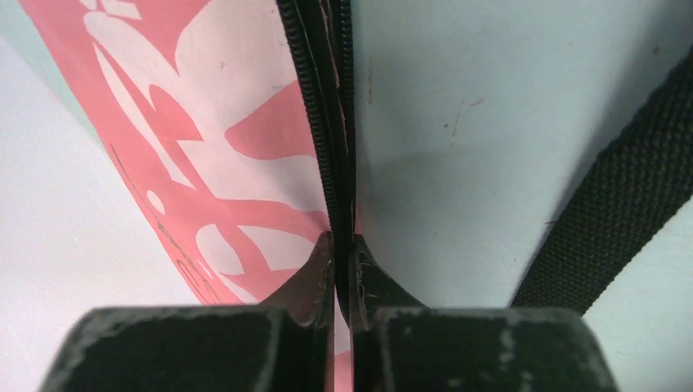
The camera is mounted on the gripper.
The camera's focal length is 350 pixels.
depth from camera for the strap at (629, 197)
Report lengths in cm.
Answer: The distance between the lens and the strap at (629, 197) is 7.8 cm.
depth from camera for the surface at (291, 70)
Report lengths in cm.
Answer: The distance between the lens and the surface at (291, 70) is 11.6 cm.
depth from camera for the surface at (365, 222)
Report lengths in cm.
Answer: The distance between the lens and the surface at (365, 222) is 15.5 cm.
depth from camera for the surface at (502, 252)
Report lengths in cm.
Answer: The distance between the lens and the surface at (502, 252) is 11.4 cm.
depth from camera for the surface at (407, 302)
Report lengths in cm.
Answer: The distance between the lens and the surface at (407, 302) is 8.2 cm.
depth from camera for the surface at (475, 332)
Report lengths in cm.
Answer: The distance between the lens and the surface at (475, 332) is 3.2 cm.
